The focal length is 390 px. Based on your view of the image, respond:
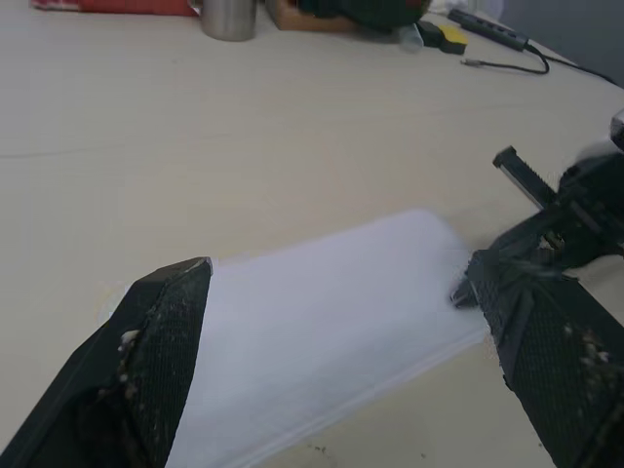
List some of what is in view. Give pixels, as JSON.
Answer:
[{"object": "case", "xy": [331, 331]}]

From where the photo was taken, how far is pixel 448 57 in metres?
0.59

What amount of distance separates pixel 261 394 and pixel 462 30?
30.70 inches

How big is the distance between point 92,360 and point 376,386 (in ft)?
0.55

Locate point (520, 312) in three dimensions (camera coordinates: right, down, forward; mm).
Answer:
(44, 16, 80)

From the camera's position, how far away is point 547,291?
73 millimetres

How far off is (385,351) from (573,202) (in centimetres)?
13.3

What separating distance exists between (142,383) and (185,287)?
0.03m

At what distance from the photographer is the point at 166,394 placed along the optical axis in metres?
0.07

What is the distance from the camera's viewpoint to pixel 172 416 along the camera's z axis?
7.3 cm

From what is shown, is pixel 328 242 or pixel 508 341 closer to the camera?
pixel 508 341

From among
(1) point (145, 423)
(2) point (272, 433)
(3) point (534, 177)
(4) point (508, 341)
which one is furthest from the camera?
(3) point (534, 177)

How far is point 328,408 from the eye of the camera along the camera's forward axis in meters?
0.19

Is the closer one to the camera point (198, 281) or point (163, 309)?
point (163, 309)

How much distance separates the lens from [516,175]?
254mm

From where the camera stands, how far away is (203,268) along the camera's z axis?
9.9 cm

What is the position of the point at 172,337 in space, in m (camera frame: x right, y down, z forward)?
(-0.027, 0.020, 0.074)

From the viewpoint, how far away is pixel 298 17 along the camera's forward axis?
538 mm
